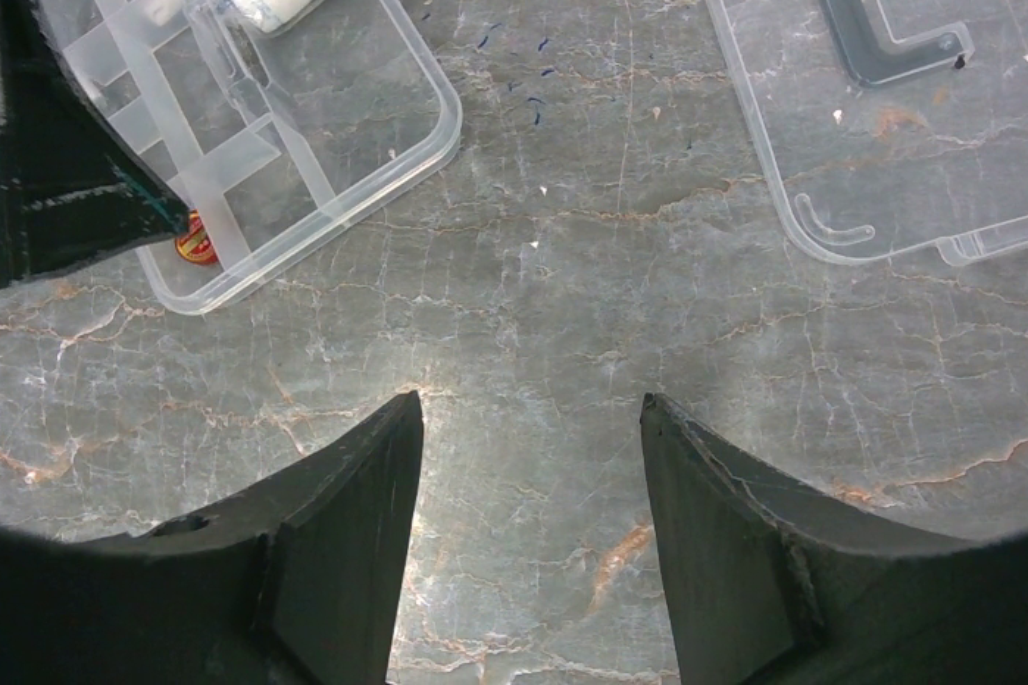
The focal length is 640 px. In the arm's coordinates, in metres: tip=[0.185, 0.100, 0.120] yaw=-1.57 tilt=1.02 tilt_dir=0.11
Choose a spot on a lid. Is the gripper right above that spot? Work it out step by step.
Lid: at (953, 100)
Spot straight below the gripper: (583, 409)
Error right in the picture ~ 0.148 m
Error up in the picture ~ 0.120 m
Picture right, in the arm's axes = (cos(yaw), sin(yaw)) = (cos(-1.57), sin(-1.57)) = (0.001, -1.000)
Picture up, in the arm's axes = (-sin(yaw), cos(yaw)) = (1.000, 0.001)
Move = error right * picture right + error up * picture up = 0.148 * (0.001, -1.000) + 0.120 * (1.000, 0.001) = (0.120, -0.148) m
New position = tip + move = (0.185, 0.100) + (0.120, -0.148) = (0.305, -0.048) m
Length of the move = sqrt(0.120**2 + (-0.148)**2) = 0.191 m
Lined up (within 0.02 m)? 0.191 >= 0.02, so no
